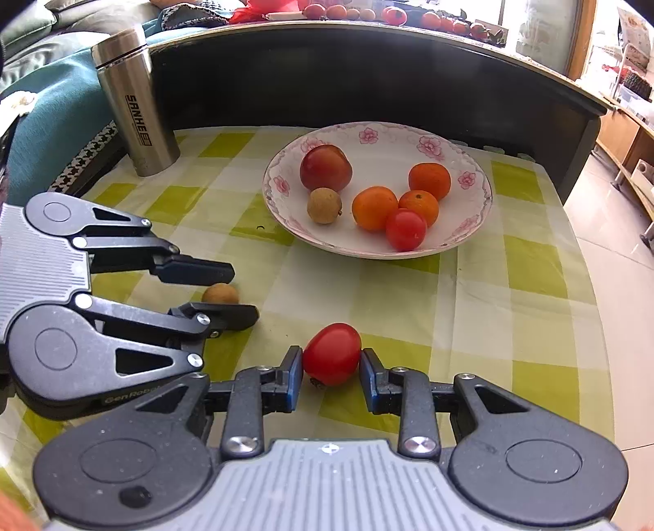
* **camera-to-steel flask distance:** 23 cm
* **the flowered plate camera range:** 22 cm
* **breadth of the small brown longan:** 3 cm
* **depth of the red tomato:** 19 cm
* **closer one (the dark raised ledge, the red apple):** The red apple
